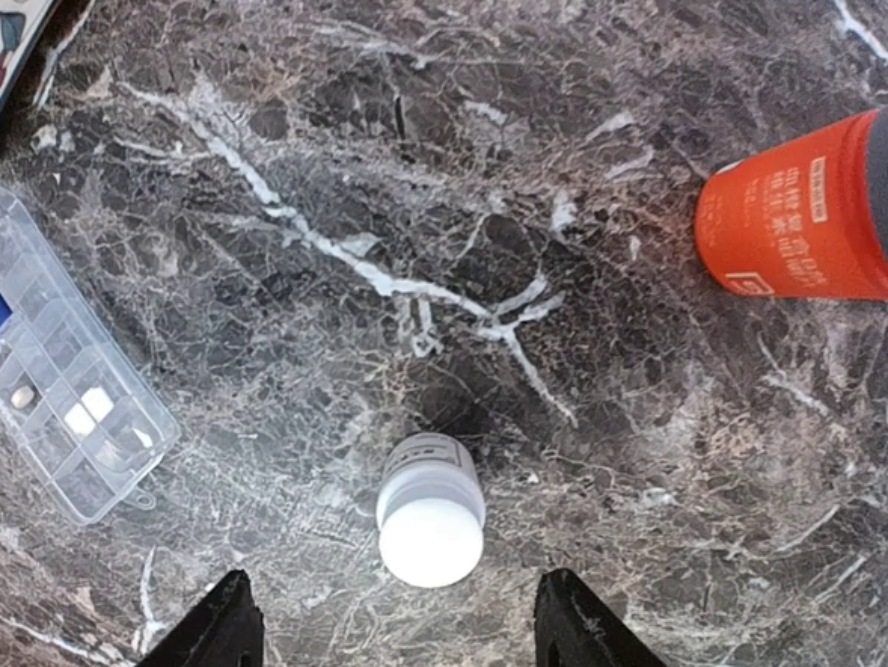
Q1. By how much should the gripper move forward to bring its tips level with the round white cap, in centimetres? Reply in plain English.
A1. Projected onto the approach axis, the distance from the fingertips to the round white cap comes to 3.2 centimetres.

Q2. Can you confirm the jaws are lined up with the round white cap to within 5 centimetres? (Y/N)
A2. Y

